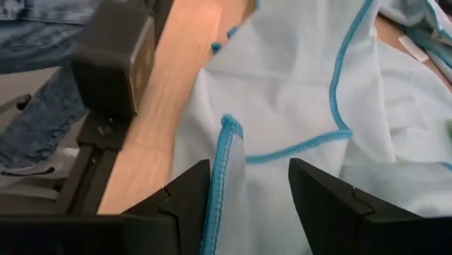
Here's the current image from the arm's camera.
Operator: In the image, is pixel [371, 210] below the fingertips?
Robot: yes
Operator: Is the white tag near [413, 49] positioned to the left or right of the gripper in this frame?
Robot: right
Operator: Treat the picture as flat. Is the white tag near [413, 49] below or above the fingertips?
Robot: above
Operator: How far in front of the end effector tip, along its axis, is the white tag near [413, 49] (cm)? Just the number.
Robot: 27.8
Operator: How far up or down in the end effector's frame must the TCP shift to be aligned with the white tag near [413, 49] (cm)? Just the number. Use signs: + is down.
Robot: -4.8
